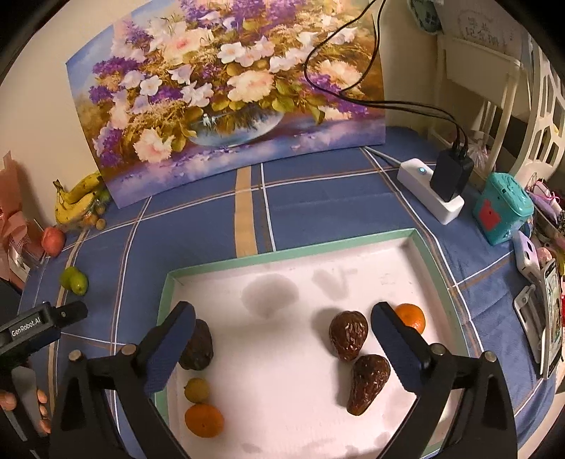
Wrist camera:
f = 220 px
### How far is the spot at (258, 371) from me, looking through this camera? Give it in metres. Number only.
0.181

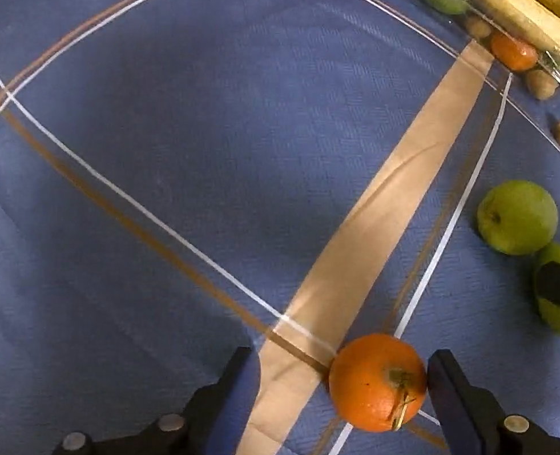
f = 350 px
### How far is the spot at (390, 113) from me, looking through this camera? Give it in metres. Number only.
0.178

